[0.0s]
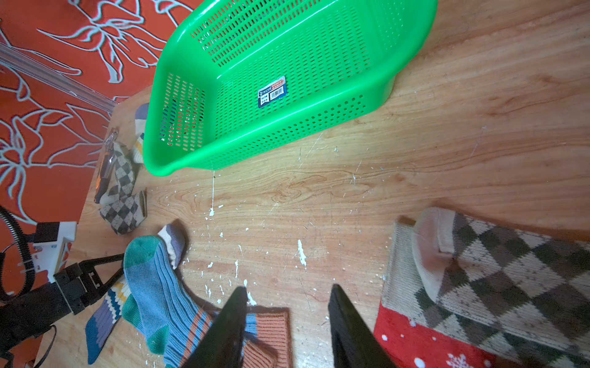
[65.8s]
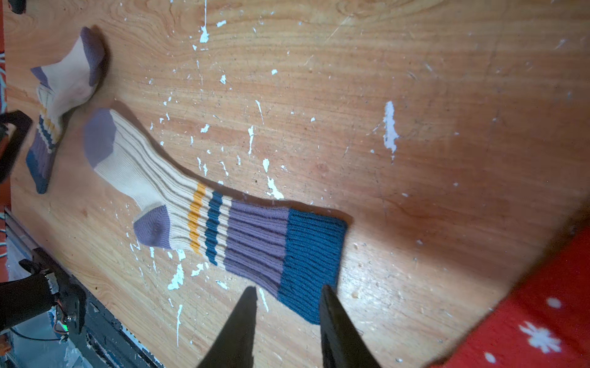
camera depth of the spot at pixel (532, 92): 0.097 meters
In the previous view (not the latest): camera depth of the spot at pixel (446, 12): 0.241 meters
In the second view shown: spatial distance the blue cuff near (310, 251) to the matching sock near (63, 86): 0.403 meters
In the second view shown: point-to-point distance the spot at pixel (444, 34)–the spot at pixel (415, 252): 0.114 meters
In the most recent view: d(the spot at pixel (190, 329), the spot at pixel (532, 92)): 0.312 meters
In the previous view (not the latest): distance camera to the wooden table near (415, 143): 0.221 meters
